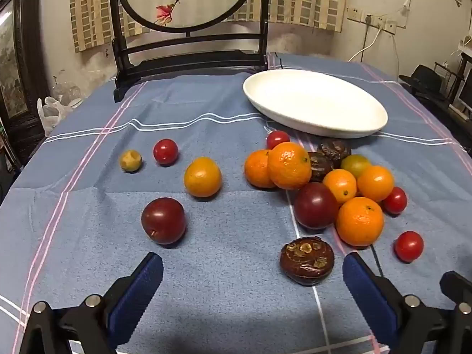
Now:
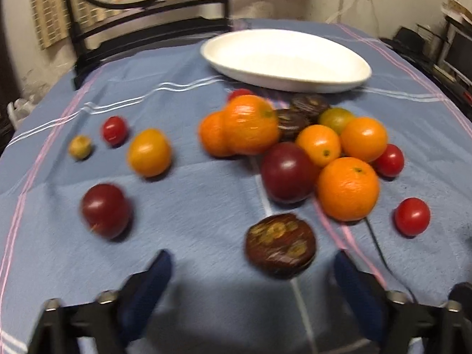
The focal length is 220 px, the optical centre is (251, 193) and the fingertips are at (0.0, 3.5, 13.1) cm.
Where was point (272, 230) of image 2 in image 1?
[302, 248]
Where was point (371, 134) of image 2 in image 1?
[381, 180]
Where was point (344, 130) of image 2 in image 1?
[360, 175]
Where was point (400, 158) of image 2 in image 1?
[403, 199]
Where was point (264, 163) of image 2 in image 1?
[297, 198]
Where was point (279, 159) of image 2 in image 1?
[310, 195]
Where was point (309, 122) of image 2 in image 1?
[333, 166]
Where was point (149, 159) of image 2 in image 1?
[203, 184]
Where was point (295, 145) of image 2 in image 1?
[323, 185]
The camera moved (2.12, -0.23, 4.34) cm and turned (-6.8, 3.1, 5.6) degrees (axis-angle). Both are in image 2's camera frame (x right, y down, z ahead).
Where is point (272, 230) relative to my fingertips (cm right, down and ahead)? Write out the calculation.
Match in image 1: (302, 248)
Lens distortion: too large to triangulate
Estimated depth ≈ 12.3 cm
Right of the camera = (x - centre x) · depth / focal length = (272 - 251) · 12.3 / 220 = 1.2 cm
Down from the camera = (y - centre y) · depth / focal length = (230 - 193) · 12.3 / 220 = 2.1 cm
Offset = (right, down, depth) - fingertips = (1.2, 2.1, 12.3) - (0.0, 3.5, 13.1) = (1.2, -1.4, -0.8) cm
Between the fingers? maybe
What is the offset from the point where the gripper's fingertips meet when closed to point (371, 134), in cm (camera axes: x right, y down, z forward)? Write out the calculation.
Match in image 1: (381, 180)
Lens distortion: too large to triangulate
Estimated depth ≈ 13.6 cm
Right of the camera ≈ 8.5 cm
Down from the camera ≈ -4.2 cm
Offset = (right, down, depth) - fingertips = (8.5, -4.2, 13.6) - (0.0, 3.5, 13.1) = (8.5, -7.7, 0.5) cm
Between the fingers? no
